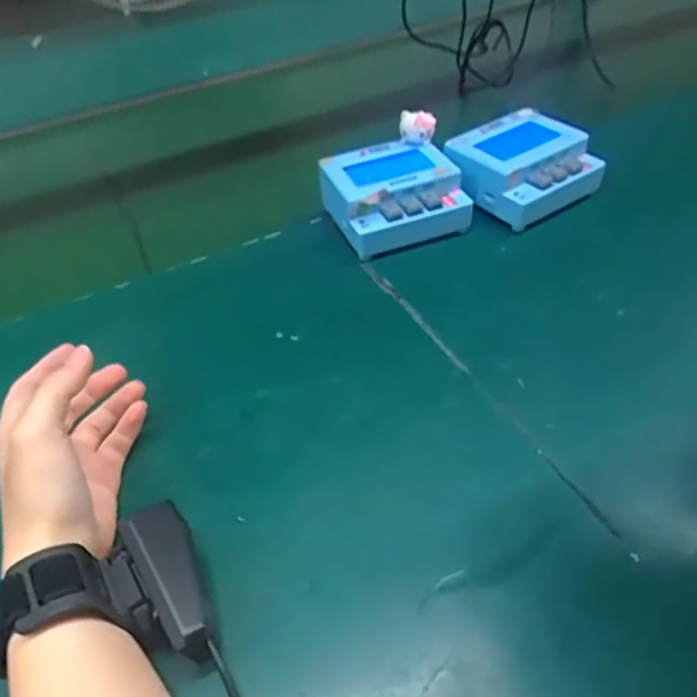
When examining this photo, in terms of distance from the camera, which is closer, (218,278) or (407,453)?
(407,453)

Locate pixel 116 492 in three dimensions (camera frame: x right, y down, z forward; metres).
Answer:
(-0.133, 0.082, 0.342)

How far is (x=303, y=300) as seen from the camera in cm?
46.9

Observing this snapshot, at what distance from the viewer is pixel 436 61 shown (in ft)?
2.439

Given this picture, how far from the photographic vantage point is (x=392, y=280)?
469 millimetres

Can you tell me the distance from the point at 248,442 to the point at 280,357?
0.076 metres

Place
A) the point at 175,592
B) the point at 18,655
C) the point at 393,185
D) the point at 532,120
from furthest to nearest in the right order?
the point at 532,120 → the point at 393,185 → the point at 175,592 → the point at 18,655

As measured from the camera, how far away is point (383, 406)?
38.9 centimetres

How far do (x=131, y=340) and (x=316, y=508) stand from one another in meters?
0.202

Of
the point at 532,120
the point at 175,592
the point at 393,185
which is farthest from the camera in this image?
the point at 532,120

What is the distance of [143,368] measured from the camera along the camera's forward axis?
1.416 ft

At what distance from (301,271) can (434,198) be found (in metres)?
0.124

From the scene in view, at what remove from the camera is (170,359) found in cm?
43.3

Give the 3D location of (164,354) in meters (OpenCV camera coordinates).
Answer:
(-0.134, 0.004, 0.438)

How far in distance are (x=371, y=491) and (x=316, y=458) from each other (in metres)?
0.039

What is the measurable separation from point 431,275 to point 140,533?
0.292 metres

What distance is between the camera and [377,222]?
481 millimetres

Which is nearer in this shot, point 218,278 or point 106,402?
point 106,402

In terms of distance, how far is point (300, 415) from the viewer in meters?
0.385

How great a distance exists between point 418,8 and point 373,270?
73.5cm

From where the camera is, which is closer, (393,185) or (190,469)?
(190,469)

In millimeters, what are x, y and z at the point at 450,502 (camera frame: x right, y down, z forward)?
(59, 89, 347)

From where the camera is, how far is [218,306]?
47.3 centimetres
